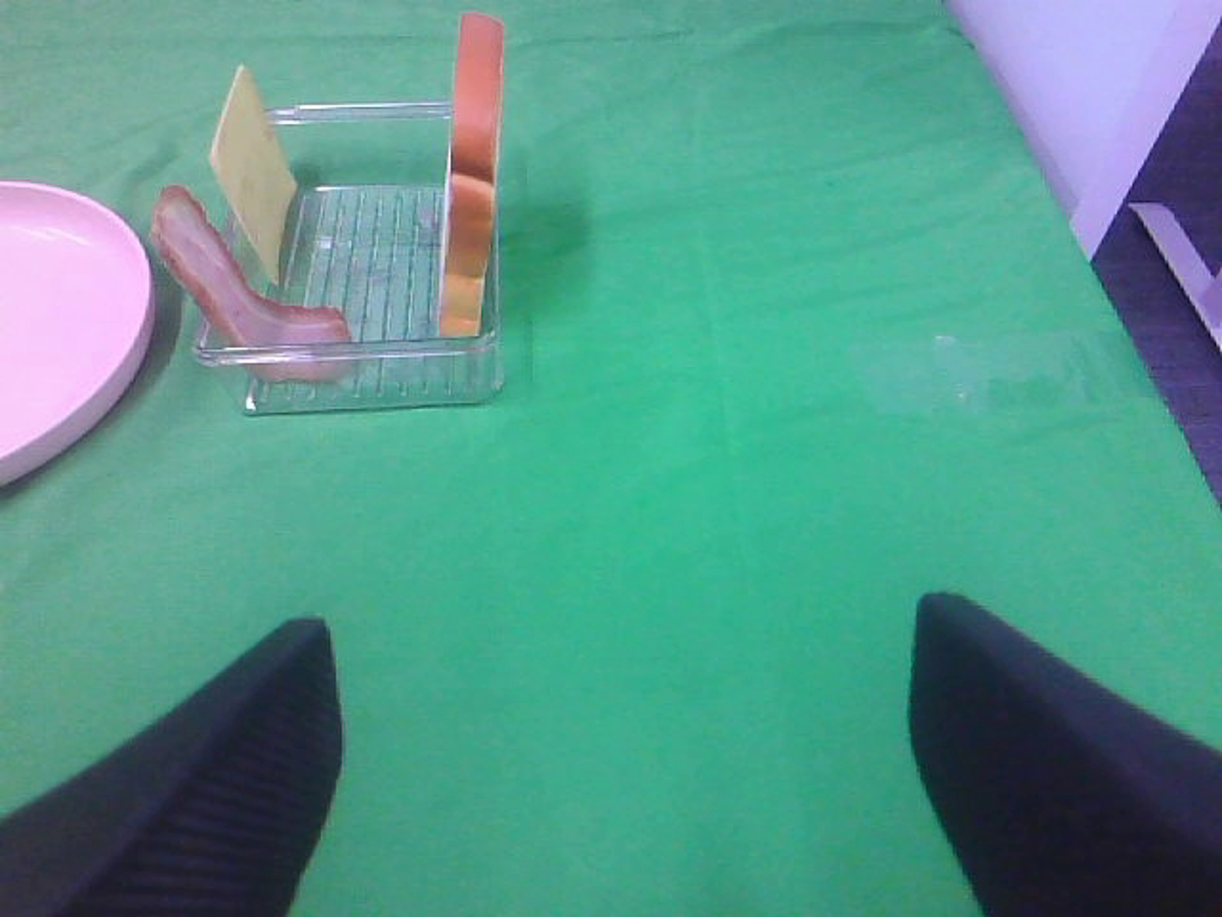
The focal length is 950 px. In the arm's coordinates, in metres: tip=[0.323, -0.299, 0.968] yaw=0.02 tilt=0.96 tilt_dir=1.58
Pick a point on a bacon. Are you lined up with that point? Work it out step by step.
Bacon: at (249, 319)
Going straight down, the gripper lands: below the image
Offset right in the image ≈ -0.156 m
Offset up in the image ≈ 0.250 m
Image right, in the arm's axes = (cos(yaw), sin(yaw)) = (cos(0.02), sin(0.02)) = (1.000, 0.020)
Image up, in the arm's axes = (-sin(yaw), cos(yaw)) = (-0.020, 1.000)
Move = offset right * image right + offset up * image up = -0.156 * (1.000, 0.020) + 0.250 * (-0.020, 1.000) = (-0.161, 0.247) m
Goal = tip + move = (0.323, -0.299) + (-0.161, 0.247) = (0.162, -0.052) m
Length of the move = sqrt((-0.161)^2 + 0.247^2) = 0.295 m
Lined up (within 0.02 m)? 0.295 >= 0.02, so no
